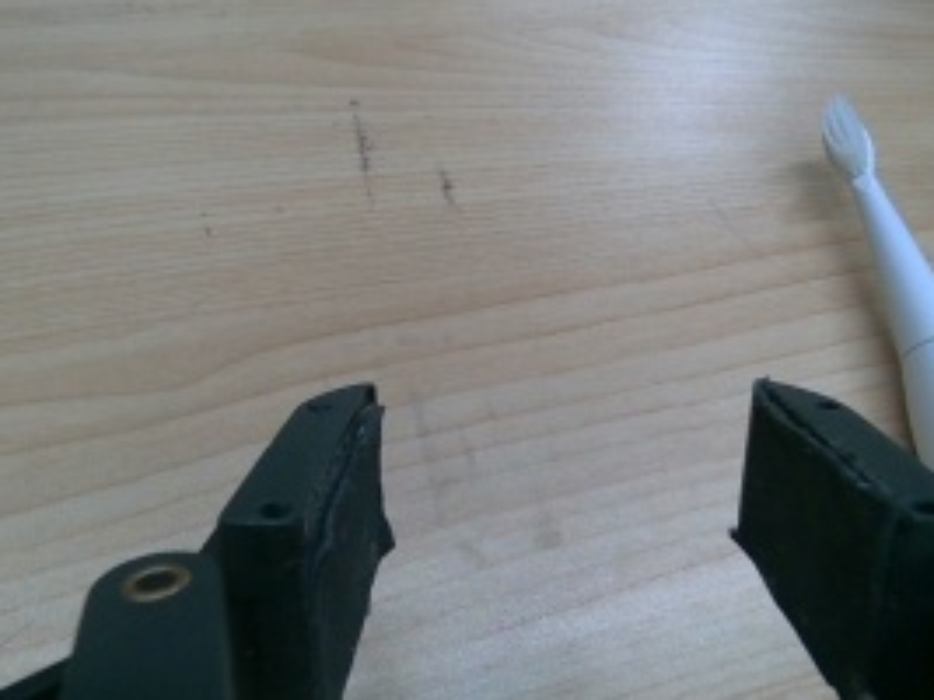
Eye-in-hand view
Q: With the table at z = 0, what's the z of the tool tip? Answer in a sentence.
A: The tips are 0.049 m up.
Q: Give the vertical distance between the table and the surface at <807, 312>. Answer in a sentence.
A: It's 0.000 m up.
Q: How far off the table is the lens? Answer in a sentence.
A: It's 0.148 m up.
